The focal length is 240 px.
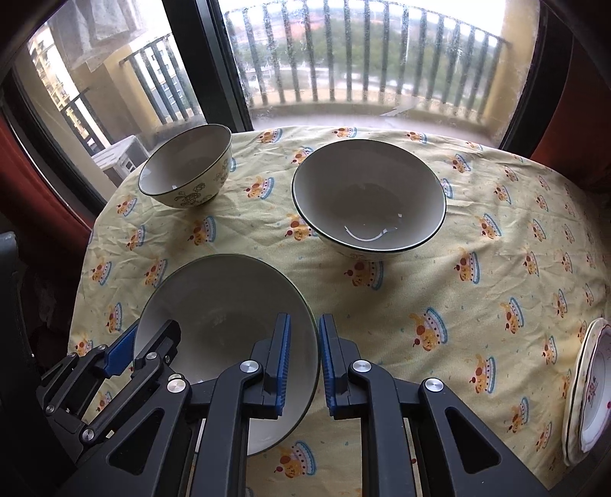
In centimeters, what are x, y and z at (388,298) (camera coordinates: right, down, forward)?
(7.8, 3.3, 20.3)

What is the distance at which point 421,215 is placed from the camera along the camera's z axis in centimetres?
18.1

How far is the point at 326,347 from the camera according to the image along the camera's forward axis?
3.68 inches

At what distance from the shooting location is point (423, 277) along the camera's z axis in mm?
208

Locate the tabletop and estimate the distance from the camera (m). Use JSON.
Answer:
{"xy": [477, 249], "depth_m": 0.214}

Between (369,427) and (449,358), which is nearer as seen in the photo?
(369,427)

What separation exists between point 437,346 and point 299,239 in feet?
0.56

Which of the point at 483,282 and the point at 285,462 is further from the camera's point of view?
the point at 483,282

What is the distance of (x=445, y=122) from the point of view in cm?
43.9

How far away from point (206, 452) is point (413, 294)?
0.21 m

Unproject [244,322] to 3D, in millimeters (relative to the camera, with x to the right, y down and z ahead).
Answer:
(-41, 42, 156)

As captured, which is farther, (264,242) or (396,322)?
(264,242)

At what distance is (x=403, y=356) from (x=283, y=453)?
13.3cm

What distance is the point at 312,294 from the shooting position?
21.2 centimetres

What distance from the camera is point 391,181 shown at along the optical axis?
208 mm

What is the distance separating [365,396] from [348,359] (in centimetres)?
1.9

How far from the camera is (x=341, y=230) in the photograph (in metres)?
0.21

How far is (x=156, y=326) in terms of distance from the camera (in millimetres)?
139
